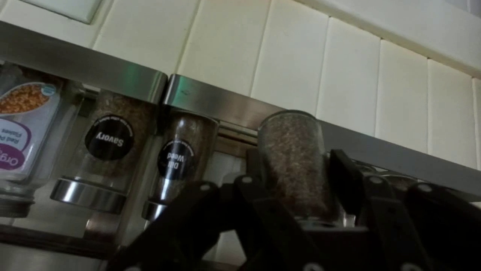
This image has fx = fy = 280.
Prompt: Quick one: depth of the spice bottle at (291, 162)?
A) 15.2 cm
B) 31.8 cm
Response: A)

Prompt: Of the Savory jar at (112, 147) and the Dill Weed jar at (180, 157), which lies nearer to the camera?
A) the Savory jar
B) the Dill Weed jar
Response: A)

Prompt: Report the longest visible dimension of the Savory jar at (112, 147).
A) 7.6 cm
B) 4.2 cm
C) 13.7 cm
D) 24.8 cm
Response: A)

